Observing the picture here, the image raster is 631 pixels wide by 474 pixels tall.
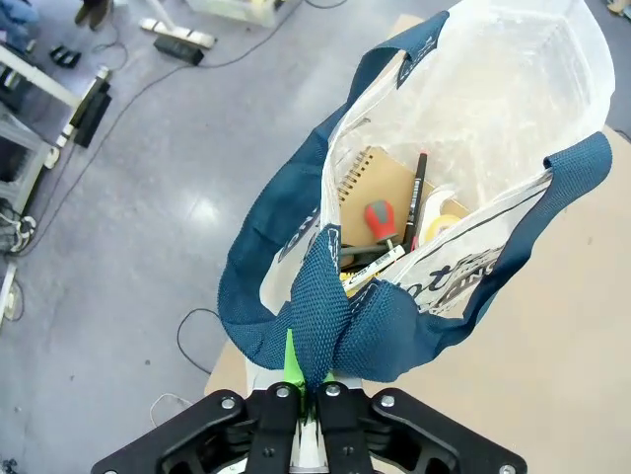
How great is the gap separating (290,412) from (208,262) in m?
1.269

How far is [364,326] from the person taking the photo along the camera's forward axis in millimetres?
124

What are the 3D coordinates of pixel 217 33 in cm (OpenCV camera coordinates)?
(-48.9, -103.2, 138.3)

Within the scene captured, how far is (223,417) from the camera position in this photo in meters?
0.096

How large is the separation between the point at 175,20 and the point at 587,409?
6.843ft

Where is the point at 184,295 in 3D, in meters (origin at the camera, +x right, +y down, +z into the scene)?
(-0.530, 0.154, 1.295)

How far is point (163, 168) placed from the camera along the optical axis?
4.407 ft

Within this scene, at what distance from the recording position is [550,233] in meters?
0.420

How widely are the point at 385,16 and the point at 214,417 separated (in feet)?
5.547

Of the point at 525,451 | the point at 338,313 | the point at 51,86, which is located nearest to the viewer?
the point at 338,313

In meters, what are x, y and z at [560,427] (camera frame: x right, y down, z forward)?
(0.355, 0.255, 0.405)

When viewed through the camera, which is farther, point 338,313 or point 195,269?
point 195,269

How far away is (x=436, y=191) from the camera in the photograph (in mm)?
400

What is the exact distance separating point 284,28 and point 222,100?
1.443 feet

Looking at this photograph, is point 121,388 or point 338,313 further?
point 121,388

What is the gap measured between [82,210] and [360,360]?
1.683m

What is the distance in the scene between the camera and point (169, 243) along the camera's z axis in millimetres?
1314

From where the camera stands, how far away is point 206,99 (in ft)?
4.437

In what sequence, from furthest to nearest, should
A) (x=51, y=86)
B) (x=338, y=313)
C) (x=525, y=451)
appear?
(x=51, y=86), (x=525, y=451), (x=338, y=313)

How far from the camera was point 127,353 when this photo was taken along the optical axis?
1.302 metres

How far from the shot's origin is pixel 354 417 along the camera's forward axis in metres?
0.096

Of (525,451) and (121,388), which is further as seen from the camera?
(121,388)

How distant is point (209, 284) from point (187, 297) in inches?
4.13
